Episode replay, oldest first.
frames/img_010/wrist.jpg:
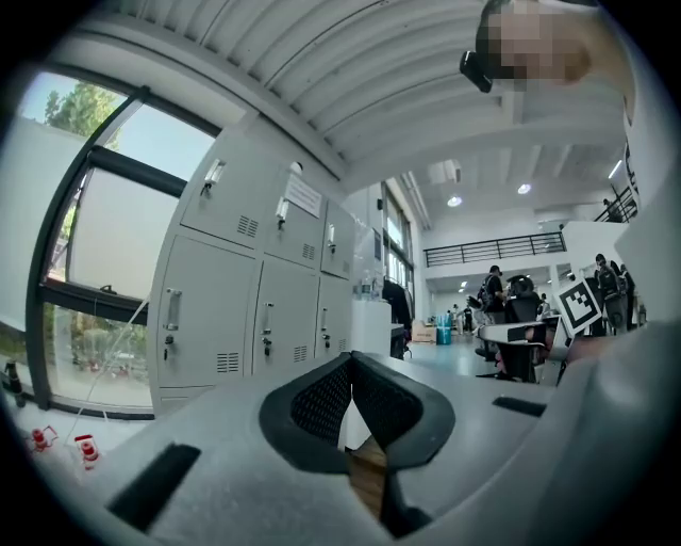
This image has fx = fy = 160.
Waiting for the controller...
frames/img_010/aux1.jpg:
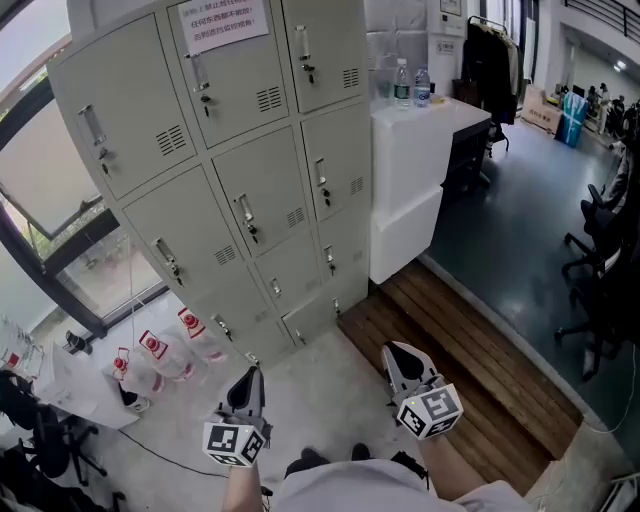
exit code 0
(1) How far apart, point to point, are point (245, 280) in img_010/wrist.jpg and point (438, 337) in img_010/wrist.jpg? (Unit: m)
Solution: 4.72
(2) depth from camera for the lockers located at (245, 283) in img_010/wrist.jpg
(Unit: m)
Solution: 0.48
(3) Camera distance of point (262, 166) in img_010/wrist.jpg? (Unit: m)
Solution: 0.55
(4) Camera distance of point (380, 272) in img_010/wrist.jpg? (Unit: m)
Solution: 2.42
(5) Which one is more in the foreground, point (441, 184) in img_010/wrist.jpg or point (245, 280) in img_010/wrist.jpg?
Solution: point (245, 280) in img_010/wrist.jpg
